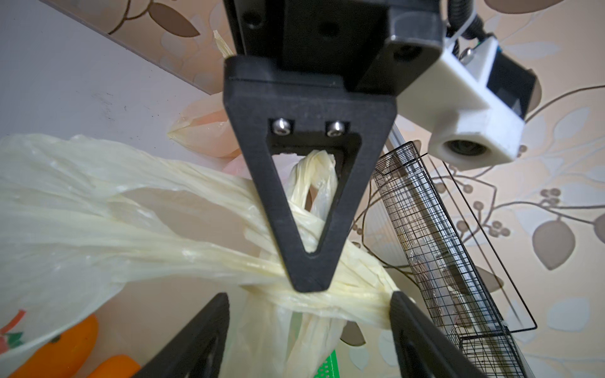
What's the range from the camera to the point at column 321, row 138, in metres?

Depth: 0.095 metres.

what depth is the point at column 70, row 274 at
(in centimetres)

Depth: 8.4 centimetres.

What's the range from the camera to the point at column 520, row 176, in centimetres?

Around 44.6 centimetres.

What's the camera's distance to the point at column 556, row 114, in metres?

0.432 metres.

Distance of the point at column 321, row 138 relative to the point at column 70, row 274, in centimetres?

Straight line: 11.4 centimetres.

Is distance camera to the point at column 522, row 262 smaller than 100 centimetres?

Yes.

